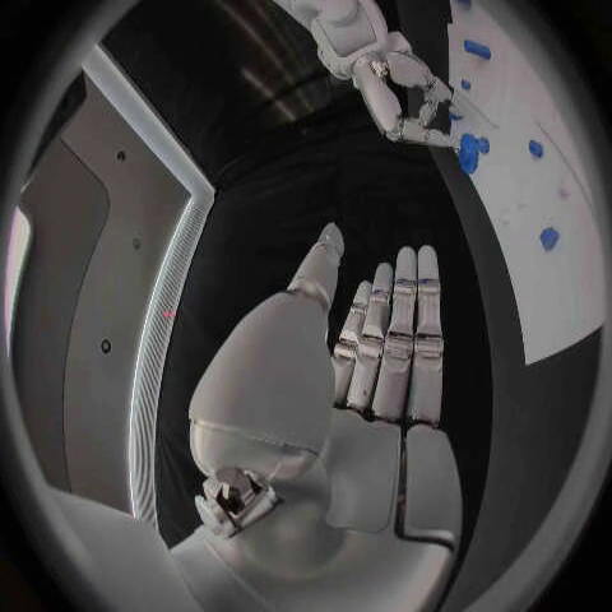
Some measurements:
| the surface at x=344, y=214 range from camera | 81 cm. |
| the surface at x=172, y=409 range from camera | 86 cm. |
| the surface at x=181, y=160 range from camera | 102 cm. |
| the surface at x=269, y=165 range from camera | 122 cm. |
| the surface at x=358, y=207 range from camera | 79 cm. |
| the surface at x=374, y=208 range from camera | 76 cm. |
